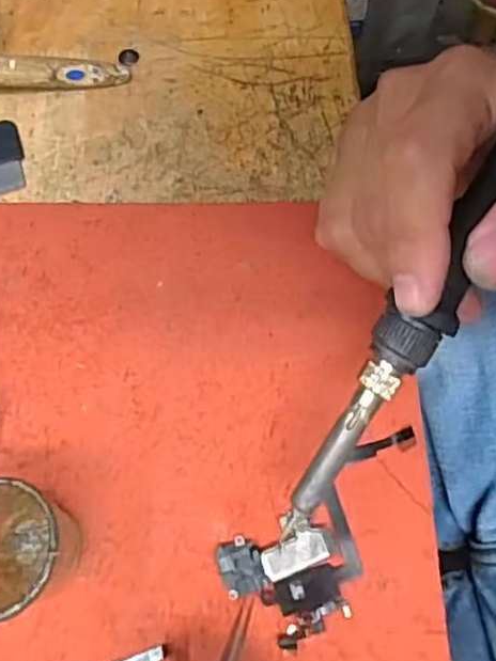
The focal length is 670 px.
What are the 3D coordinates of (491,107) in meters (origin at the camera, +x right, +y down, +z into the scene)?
(0.076, -0.070, 0.202)

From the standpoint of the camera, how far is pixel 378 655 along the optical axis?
244 millimetres

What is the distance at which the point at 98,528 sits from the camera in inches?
10.12

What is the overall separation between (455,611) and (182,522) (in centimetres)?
27.4

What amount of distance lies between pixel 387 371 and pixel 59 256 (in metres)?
0.15

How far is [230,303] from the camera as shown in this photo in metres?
0.28

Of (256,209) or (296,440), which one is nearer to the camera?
(296,440)

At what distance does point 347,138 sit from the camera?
9.58 inches

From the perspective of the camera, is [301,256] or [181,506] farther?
[301,256]

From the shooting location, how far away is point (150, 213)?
0.968 ft

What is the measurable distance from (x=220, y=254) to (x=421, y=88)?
11.4cm

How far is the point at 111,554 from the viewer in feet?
0.84

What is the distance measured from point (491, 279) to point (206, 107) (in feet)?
0.57

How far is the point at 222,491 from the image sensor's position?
0.26 metres

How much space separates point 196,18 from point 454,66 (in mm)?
182

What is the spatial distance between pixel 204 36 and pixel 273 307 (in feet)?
0.51

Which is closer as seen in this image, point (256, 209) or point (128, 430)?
point (128, 430)

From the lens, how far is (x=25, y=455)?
0.26 m

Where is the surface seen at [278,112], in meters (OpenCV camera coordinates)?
(0.015, -0.108, 0.315)

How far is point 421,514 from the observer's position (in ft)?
0.84

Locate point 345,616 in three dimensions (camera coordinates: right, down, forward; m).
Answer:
(0.031, 0.089, 0.247)
